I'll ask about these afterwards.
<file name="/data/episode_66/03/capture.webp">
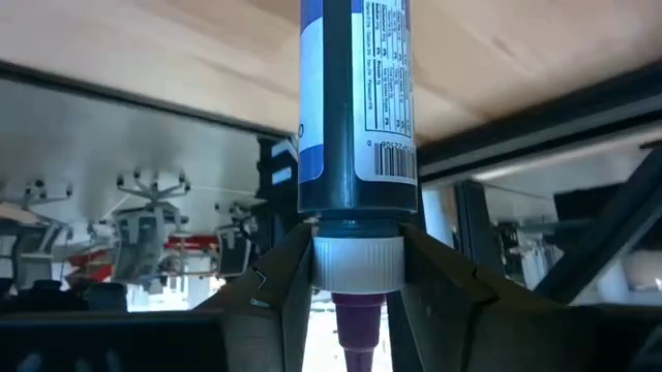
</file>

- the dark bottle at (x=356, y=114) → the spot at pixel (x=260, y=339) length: 0.056 m
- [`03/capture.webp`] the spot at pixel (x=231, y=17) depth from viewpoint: 0.137 m
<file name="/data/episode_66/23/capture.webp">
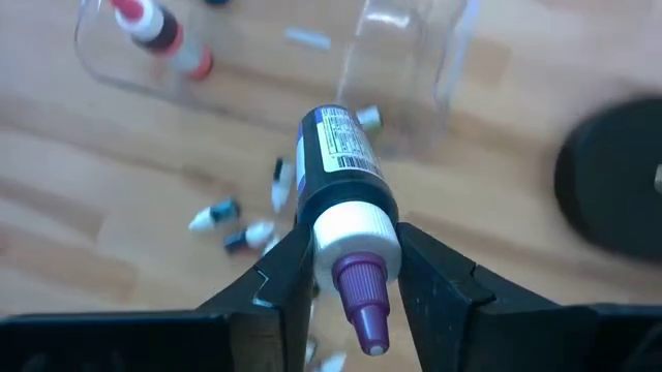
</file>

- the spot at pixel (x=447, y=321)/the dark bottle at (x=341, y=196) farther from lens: The dark bottle at (x=341, y=196)
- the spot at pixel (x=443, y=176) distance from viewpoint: 0.318 m
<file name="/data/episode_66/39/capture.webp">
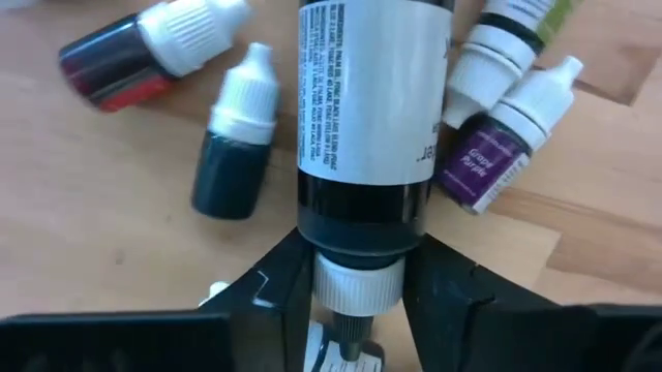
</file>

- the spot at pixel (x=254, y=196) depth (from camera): 0.097 m
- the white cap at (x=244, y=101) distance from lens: 0.088 m
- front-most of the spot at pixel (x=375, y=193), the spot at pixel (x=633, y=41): The spot at pixel (x=375, y=193)
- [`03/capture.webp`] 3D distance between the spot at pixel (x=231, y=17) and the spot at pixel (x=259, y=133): 0.119 m
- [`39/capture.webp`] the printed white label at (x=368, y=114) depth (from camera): 0.071 m
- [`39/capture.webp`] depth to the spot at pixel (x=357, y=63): 0.068 m
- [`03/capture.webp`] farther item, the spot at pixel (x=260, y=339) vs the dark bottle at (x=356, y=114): The dark bottle at (x=356, y=114)
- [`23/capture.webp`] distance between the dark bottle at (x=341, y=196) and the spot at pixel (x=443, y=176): 0.238 m
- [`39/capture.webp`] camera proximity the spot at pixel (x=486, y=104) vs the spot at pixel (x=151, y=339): The spot at pixel (x=151, y=339)
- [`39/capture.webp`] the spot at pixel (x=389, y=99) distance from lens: 0.070 m
